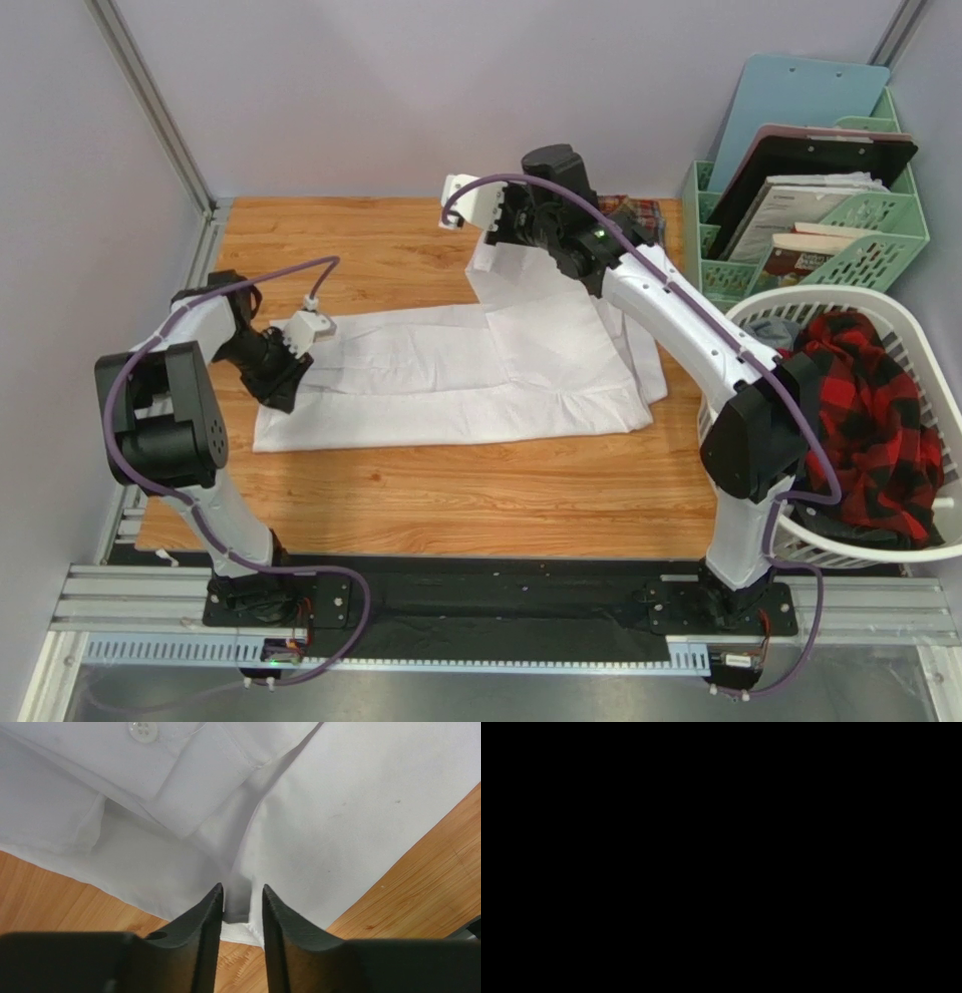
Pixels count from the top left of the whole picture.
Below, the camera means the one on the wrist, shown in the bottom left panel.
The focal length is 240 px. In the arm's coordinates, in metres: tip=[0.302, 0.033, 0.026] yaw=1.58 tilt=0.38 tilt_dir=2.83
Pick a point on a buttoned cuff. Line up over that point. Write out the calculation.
Buttoned cuff: pixel (186, 767)
Going straight down, the gripper lands at: (239, 874)
Gap right in the image ≈ -0.027 m
Gap up in the image ≈ 0.070 m
Image right, in the arm's axes = (cos(yaw), sin(yaw)) = (cos(1.58), sin(1.58)) = (-0.009, 1.000)
Image up, in the arm's axes = (-sin(yaw), cos(yaw)) = (-1.000, -0.009)
Move = gap right · image right + gap up · image up = -0.027 · (-0.009, 1.000) + 0.070 · (-1.000, -0.009) = (-0.070, -0.028) m
New position = tip + move = (0.302, 0.033) + (-0.070, -0.028) = (0.232, 0.005) m
Length of the move = √((-0.070)² + (-0.028)²) = 0.075 m
Lined up before the move (within 0.02 m)? 0.075 ≥ 0.02, so no
